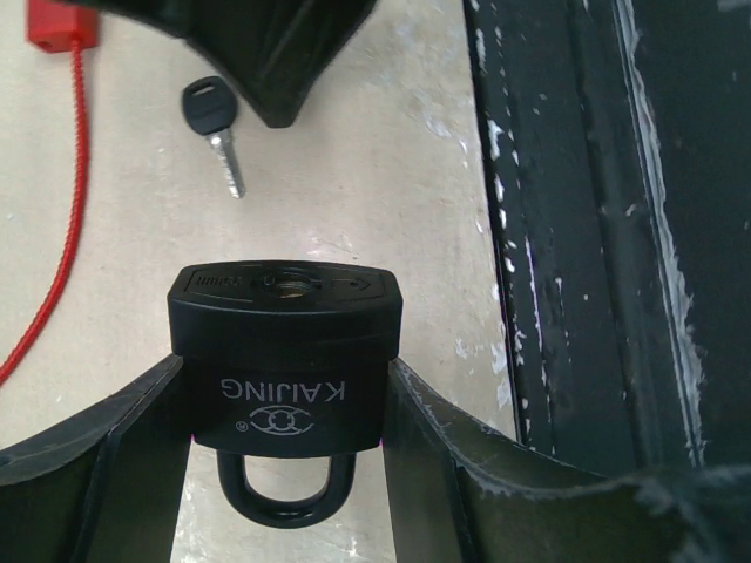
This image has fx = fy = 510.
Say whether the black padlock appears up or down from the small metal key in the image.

Down

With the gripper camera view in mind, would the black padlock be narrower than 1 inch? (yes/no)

No

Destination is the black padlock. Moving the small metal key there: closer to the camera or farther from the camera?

Closer

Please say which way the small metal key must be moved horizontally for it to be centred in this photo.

Right

